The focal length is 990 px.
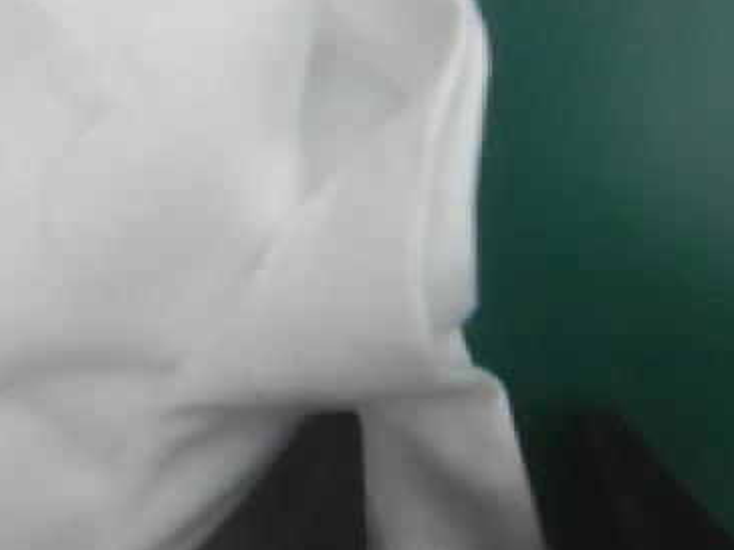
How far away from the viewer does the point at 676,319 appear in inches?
4.64

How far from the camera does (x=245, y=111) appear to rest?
4.17 inches

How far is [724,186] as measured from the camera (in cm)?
11.3

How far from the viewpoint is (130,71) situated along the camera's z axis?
10.4 centimetres

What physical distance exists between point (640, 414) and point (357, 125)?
0.050 metres

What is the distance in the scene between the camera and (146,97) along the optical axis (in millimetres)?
105

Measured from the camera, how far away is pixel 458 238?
0.108 meters

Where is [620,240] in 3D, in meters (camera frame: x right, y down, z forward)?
(0.030, -0.004, 0.116)

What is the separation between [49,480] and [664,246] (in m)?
0.077

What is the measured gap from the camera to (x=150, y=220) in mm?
109

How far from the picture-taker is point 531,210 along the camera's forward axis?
116 mm

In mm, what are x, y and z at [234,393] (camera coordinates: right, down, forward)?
(-15, 13, 114)

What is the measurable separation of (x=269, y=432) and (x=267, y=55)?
0.044 meters
